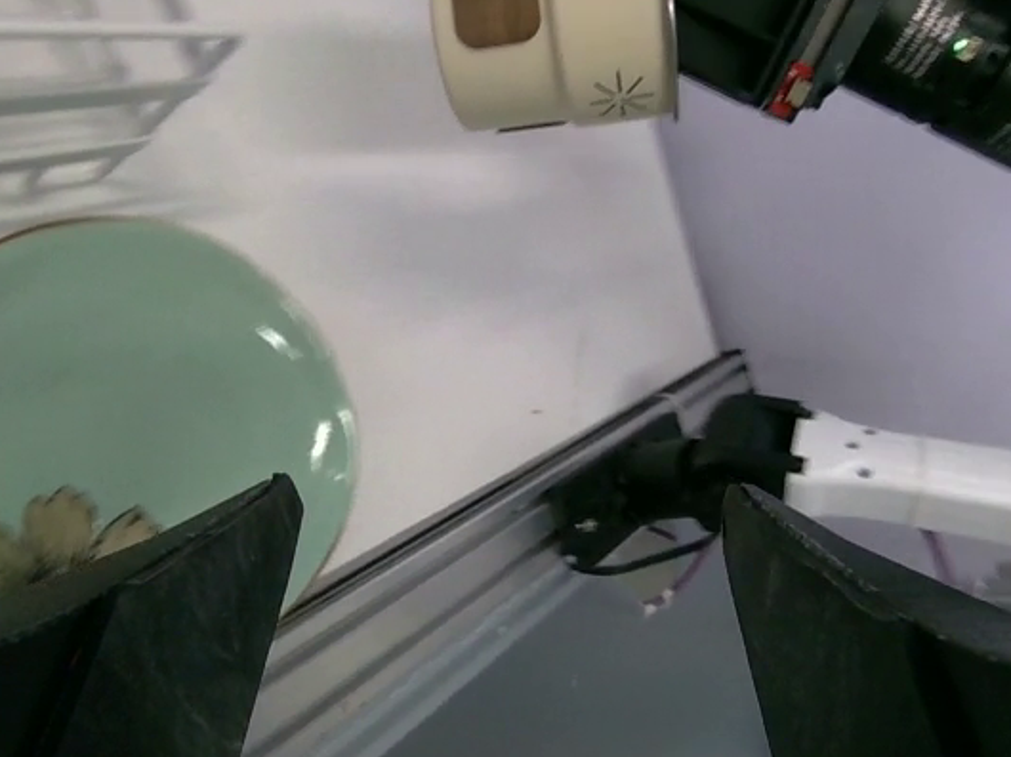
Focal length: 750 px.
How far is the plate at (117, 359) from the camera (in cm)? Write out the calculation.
Real size ≈ 13.1 cm
Opposite edges: (119, 512), (170, 226)
Apparent size = √((170 - 119)² + (512 - 226)²) = 291 px
Distance = focal length × real size / apparent size = 750 × 13.1 / 291 = 33.8 cm
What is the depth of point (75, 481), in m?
0.309
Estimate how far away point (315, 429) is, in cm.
39.1
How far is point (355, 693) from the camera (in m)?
0.400
